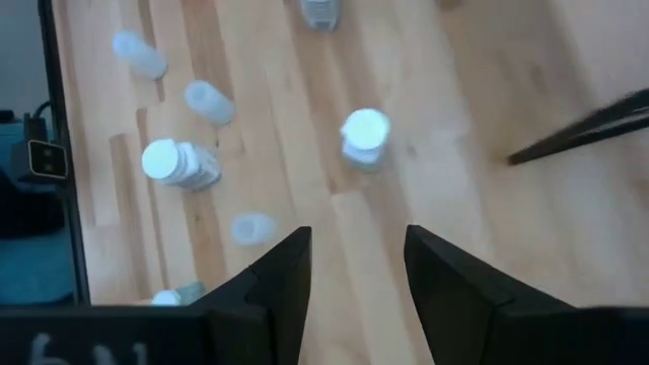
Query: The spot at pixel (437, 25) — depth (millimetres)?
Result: 393
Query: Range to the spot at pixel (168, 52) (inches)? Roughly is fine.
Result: 17
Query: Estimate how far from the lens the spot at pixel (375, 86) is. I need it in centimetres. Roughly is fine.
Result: 39
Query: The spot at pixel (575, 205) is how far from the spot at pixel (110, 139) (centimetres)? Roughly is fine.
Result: 56
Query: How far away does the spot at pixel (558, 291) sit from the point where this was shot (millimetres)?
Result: 339
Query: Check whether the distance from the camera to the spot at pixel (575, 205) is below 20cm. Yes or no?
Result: No.
